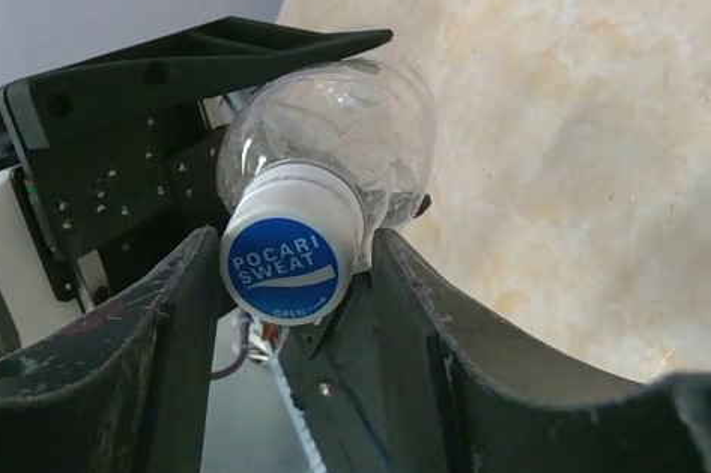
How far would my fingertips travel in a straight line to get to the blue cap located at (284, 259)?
Approximately 1 cm.

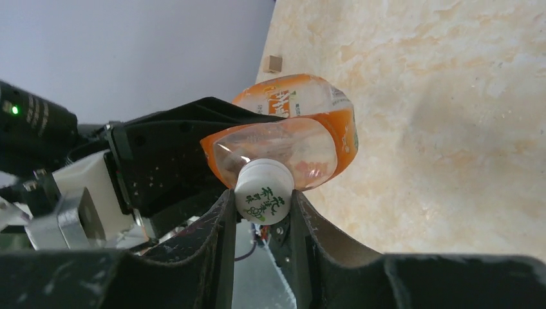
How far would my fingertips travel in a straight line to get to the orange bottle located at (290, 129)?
Approximately 5 cm.

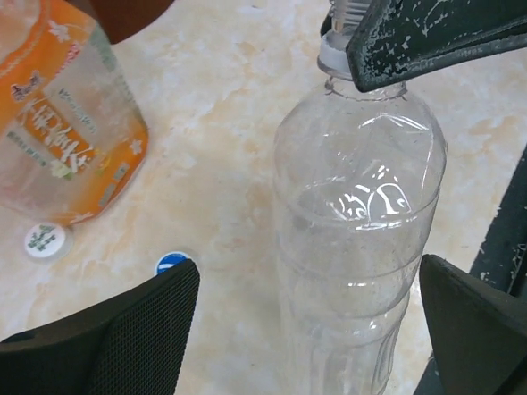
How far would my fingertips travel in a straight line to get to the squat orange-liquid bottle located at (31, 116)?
Approximately 18 cm.

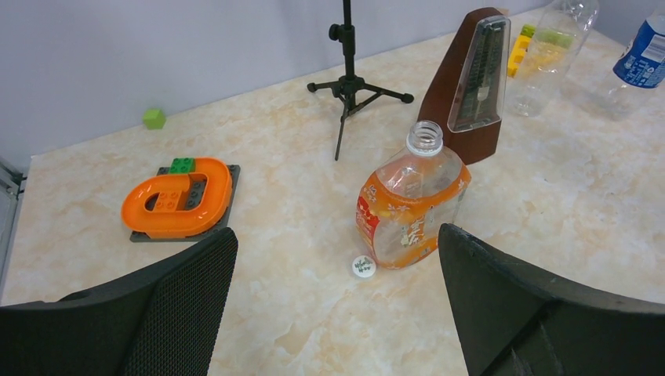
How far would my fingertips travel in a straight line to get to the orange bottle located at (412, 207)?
Approximately 17 cm.

